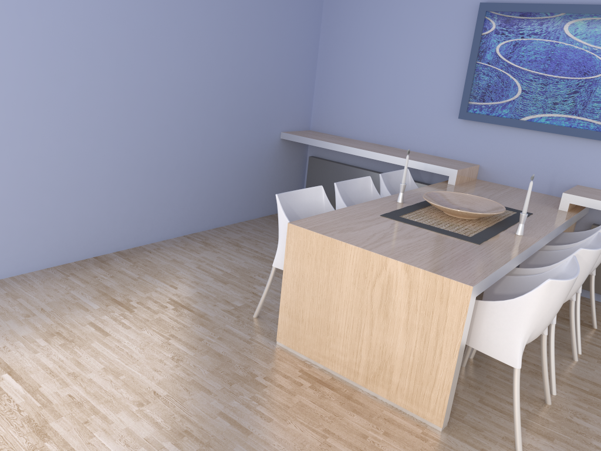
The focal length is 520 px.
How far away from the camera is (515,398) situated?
2.26m

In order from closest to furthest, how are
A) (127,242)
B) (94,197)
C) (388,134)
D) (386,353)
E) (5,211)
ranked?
(386,353), (5,211), (94,197), (127,242), (388,134)

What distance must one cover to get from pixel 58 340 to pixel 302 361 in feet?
4.24

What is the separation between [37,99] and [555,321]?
3.25 meters

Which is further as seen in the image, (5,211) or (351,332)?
(5,211)

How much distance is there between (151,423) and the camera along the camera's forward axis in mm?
2213

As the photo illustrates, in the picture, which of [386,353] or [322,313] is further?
[322,313]

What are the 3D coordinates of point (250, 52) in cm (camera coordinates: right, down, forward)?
(-43, -149, 450)

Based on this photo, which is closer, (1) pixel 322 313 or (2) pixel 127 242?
(1) pixel 322 313

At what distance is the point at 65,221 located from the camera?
11.8ft

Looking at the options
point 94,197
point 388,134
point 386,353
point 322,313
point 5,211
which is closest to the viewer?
point 386,353

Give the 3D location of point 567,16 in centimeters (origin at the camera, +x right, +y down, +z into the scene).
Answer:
(191, -150, 372)

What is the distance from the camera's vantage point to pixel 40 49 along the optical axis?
3161 millimetres

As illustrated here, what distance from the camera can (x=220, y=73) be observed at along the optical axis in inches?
169

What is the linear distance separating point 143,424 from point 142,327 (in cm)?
83

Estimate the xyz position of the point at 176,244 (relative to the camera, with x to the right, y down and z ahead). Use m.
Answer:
(-1.01, 0.16, 4.25)

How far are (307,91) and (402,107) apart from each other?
1.03 metres

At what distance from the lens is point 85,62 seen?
11.2 ft

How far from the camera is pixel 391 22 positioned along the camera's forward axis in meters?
4.65

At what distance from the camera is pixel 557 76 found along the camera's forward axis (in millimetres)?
3834

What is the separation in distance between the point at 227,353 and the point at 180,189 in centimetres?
190

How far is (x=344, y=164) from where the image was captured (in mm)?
5154

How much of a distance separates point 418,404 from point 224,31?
3.22m
